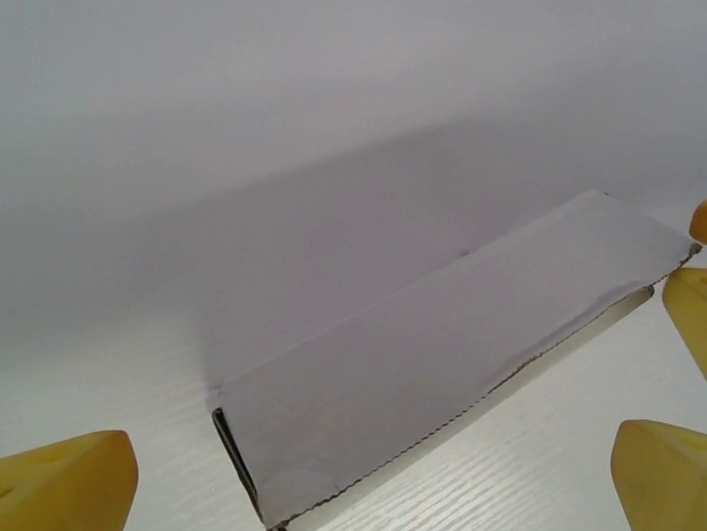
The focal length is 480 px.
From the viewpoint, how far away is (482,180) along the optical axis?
0.917 ft

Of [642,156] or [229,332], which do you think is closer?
[229,332]

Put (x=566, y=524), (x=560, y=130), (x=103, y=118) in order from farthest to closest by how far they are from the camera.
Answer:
(x=560, y=130) > (x=566, y=524) > (x=103, y=118)

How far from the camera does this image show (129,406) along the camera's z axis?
0.199 metres

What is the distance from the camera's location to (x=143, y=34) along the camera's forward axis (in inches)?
8.99

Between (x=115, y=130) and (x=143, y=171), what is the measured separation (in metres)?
0.022

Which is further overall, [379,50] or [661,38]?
[661,38]

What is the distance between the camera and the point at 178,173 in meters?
0.223

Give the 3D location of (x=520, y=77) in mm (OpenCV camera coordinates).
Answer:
(105, -118, 303)

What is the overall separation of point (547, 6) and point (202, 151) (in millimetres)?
251

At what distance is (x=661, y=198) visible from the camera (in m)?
0.328

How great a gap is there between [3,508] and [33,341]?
15.0cm

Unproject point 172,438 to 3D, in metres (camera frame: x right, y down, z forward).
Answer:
(-0.077, 0.074, 0.203)

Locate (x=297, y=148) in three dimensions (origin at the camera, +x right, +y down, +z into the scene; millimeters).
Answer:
(-28, -59, 245)

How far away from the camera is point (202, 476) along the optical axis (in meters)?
0.204

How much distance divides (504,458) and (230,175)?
202 mm

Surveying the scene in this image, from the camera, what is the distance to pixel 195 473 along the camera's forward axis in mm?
203

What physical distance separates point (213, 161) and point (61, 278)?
3.29 inches

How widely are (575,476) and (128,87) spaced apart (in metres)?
0.307

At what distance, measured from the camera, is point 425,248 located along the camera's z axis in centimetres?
26.0

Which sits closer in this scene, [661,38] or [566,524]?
[566,524]

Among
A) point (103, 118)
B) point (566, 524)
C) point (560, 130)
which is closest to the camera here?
point (103, 118)

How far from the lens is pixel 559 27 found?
322 mm
